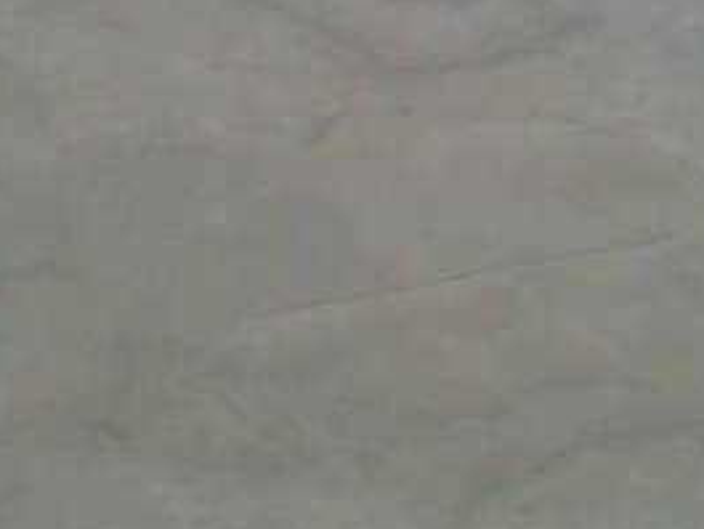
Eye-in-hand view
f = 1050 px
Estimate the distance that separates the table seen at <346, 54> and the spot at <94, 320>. Approximately 3.8 in.
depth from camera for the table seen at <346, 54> 10.8 in or so.
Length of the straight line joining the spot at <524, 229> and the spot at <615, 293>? 1.0 in
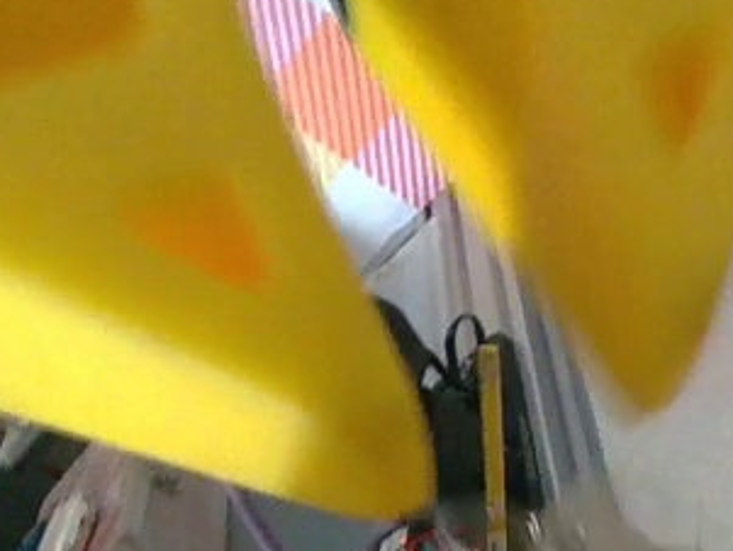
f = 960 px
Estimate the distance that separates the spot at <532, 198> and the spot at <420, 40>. Approximately 0.8 in.
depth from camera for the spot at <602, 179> 2.0 in or so.
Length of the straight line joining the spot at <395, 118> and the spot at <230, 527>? 13.5 in
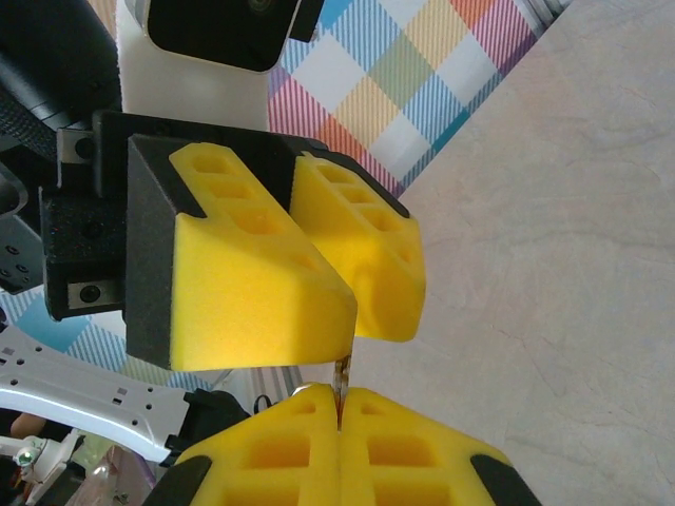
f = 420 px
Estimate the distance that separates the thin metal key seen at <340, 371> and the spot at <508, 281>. Approximately 14.7 in.
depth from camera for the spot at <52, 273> 4.8 in or so.
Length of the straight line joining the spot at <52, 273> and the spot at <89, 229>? 0.7 in
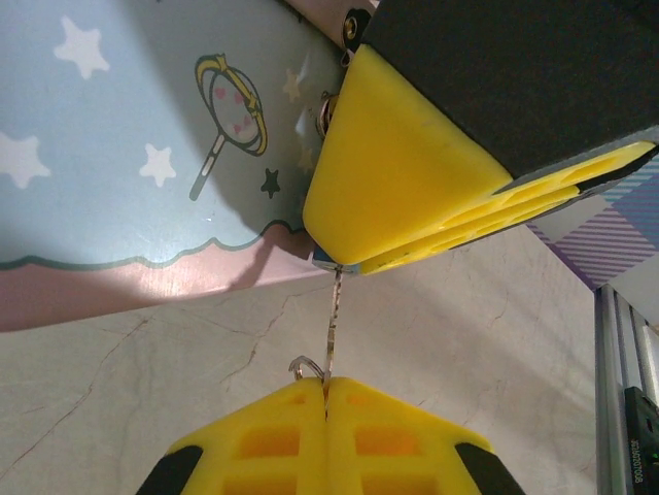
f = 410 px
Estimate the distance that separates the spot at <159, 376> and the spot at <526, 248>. Approximately 17.8 in.
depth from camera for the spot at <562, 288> 18.8 in or so.
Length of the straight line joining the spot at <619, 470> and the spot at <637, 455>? 1.3 in
